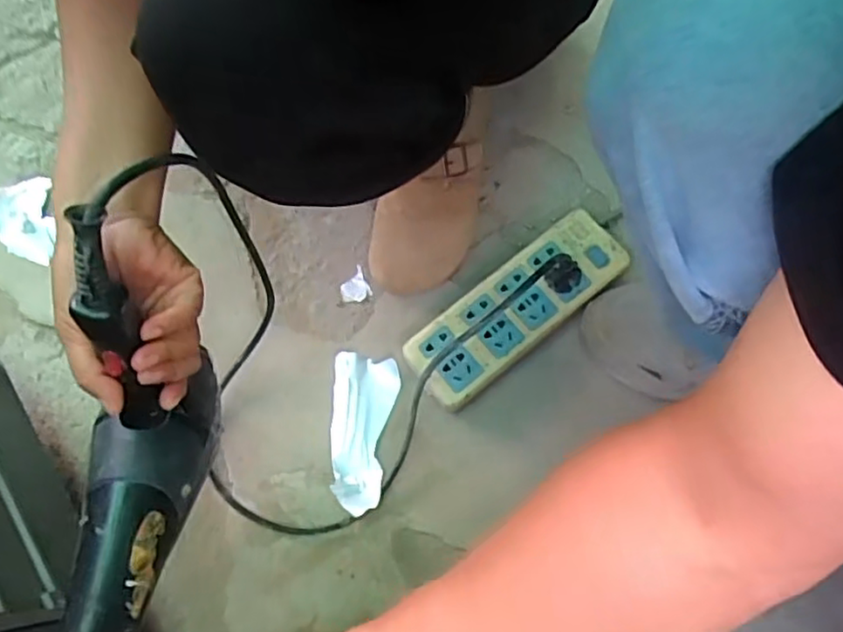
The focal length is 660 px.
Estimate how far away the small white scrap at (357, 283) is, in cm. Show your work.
Edge pixels: (357, 265), (371, 297)
True size: about 3.5 cm
Size in the image = sqrt((371 - 357)^2 + (297 - 265)^2) = 35 px
Depth = focal length * true size / size in the image = 660 * 3.5 / 35 = 66.0 cm
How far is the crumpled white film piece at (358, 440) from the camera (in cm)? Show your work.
Edge pixels: (364, 356), (355, 517)
True size: about 15.3 cm
Size in the image = sqrt((364 - 355)^2 + (517 - 356)^2) = 161 px
Depth = focal length * true size / size in the image = 660 * 15.3 / 161 = 62.7 cm
